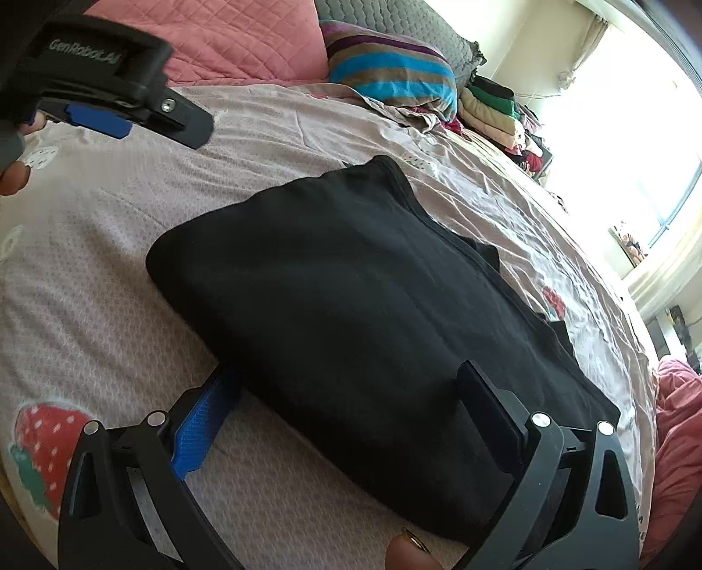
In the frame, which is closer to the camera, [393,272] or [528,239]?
[393,272]

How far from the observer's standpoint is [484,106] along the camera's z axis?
1291mm

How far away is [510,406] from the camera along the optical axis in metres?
0.075

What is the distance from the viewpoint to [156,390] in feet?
0.269

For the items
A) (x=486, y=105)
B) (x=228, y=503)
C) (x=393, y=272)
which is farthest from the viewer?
(x=486, y=105)

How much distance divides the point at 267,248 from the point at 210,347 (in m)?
0.052

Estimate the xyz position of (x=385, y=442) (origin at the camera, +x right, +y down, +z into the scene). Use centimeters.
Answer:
(1.4, 5.8, 8.8)

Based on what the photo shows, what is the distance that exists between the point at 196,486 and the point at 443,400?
0.350 ft

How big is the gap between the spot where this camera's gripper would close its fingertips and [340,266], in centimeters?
4.7

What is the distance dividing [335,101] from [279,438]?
1.836ft

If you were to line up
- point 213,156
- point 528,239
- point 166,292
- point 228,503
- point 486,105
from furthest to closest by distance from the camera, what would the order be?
point 486,105, point 528,239, point 213,156, point 166,292, point 228,503

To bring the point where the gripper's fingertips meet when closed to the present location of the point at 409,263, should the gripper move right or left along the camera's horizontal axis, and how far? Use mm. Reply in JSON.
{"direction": "right", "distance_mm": 35}

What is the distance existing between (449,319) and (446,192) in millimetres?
253

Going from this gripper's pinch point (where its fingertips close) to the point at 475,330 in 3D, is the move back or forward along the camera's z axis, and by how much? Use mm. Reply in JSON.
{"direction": "forward", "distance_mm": 23}

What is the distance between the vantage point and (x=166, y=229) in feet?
0.430

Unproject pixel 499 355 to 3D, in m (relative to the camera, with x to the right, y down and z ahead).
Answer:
(0.096, 0.043, 0.149)

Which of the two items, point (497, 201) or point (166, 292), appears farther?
point (497, 201)

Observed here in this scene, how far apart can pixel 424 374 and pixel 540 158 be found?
8.211 feet

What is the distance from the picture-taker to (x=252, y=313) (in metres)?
0.099

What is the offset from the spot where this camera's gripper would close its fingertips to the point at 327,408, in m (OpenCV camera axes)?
(-0.009, 0.007, -0.039)

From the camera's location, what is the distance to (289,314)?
10.4cm

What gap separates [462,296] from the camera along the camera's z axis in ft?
0.548

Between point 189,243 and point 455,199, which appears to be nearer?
point 189,243

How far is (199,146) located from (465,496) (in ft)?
0.643

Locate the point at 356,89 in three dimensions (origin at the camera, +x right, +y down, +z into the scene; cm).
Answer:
(1.9, -47.0, 51.1)

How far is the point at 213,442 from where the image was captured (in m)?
0.081

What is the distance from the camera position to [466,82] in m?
1.252
